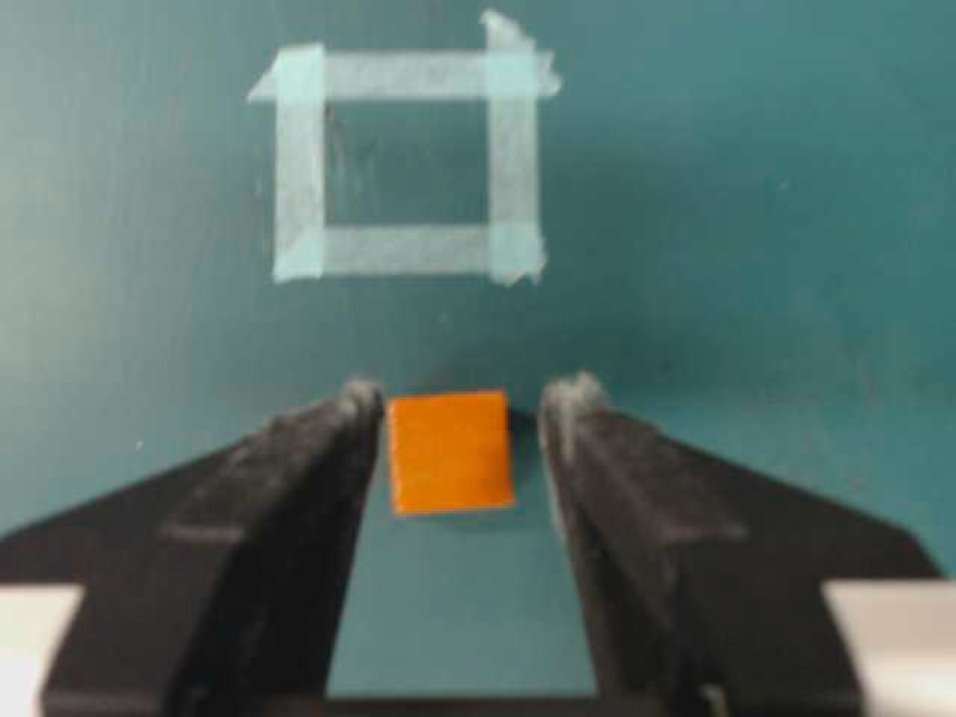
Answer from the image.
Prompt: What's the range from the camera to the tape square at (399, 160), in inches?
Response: Roughly 9.6in.

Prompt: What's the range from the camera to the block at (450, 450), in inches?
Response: Roughly 7.8in.

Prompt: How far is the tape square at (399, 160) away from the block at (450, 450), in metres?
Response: Roughly 0.084m.

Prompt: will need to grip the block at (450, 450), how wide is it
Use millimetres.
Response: Roughly 24mm.

